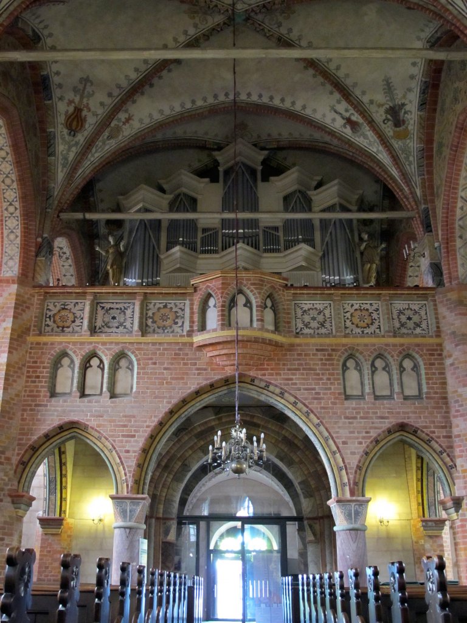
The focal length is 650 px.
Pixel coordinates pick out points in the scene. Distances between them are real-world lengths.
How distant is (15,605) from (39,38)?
12.5 m

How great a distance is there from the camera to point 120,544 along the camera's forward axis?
12430 millimetres

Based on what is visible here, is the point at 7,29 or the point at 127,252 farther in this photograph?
the point at 127,252

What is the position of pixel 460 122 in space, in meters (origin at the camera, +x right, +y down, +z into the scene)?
(4.70, -3.91, 13.41)

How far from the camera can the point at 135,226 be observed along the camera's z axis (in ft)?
57.5

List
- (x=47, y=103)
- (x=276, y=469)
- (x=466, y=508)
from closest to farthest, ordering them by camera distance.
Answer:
(x=466, y=508), (x=47, y=103), (x=276, y=469)

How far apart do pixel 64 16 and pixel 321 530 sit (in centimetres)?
1363

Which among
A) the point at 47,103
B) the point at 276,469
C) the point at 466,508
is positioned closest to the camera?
the point at 466,508

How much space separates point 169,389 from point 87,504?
17.9ft

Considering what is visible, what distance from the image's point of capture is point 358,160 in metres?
16.6

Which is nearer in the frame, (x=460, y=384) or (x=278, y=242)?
(x=460, y=384)

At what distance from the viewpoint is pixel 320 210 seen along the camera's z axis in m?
17.5

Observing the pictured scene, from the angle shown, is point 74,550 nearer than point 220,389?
No

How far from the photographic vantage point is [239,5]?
14.3 m

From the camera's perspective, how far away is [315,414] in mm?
13320

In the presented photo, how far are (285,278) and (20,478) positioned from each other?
6.84 m

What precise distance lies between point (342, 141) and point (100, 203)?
703 cm

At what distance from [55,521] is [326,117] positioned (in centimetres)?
1214

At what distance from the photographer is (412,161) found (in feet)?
50.0

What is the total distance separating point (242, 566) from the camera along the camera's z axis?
18156mm

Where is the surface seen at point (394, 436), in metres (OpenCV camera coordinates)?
(3.31, 2.56, 13.30)

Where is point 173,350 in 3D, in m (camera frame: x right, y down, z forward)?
(-1.28, 0.82, 13.81)

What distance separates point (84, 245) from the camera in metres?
18.1
